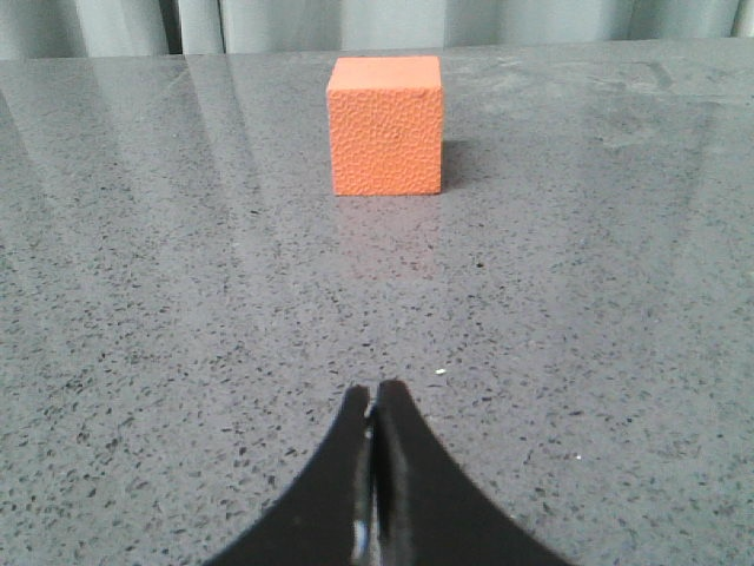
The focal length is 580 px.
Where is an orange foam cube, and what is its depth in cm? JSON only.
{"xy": [383, 99], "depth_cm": 29.6}
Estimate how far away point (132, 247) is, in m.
0.29
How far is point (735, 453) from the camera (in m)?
0.17
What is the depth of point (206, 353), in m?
0.22
